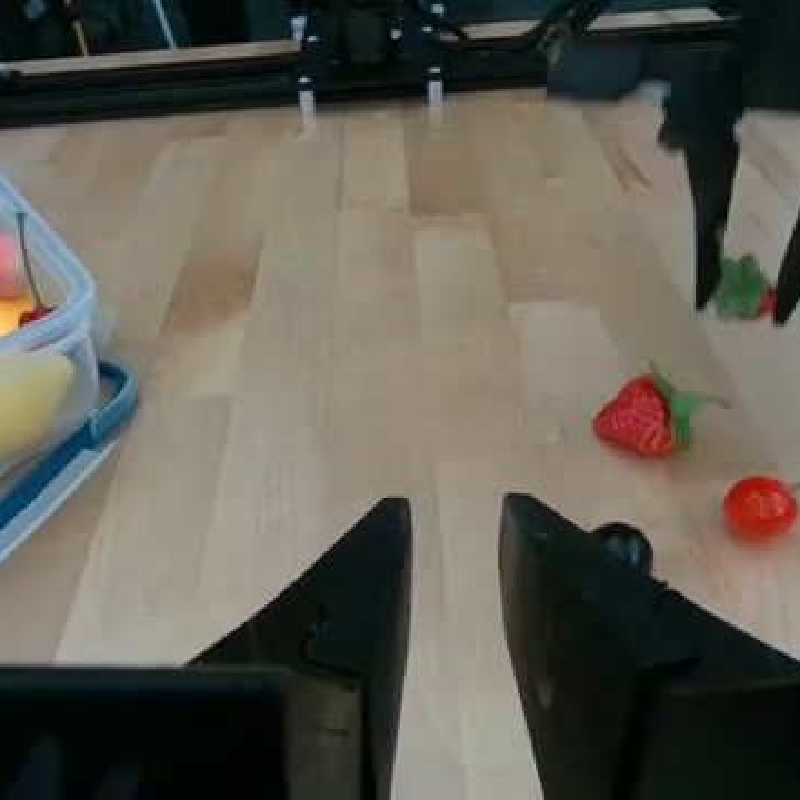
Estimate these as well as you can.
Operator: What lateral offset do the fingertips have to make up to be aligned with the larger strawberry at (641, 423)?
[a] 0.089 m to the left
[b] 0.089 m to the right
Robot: [b]
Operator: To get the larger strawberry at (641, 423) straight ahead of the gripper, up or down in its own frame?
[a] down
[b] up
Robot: [a]
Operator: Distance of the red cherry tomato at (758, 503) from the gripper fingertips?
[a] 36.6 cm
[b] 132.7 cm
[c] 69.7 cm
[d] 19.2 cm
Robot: [d]
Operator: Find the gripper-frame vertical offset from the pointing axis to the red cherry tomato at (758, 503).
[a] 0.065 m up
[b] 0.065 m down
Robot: [b]
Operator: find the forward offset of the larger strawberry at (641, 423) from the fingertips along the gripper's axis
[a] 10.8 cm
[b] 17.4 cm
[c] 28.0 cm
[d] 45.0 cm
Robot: [b]
